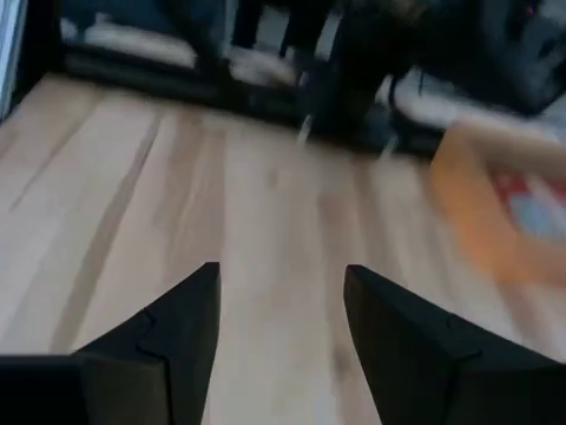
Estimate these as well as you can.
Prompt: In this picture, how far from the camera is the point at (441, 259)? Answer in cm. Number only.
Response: 39.4

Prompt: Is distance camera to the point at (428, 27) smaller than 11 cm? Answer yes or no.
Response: no

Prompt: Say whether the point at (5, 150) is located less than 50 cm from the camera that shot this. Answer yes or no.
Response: yes

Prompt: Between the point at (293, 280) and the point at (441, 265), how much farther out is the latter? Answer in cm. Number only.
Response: 6.5

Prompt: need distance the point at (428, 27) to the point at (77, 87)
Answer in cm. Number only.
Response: 37.5

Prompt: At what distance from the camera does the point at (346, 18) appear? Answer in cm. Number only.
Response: 40.3

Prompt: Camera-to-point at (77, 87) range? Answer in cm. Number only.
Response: 42.4

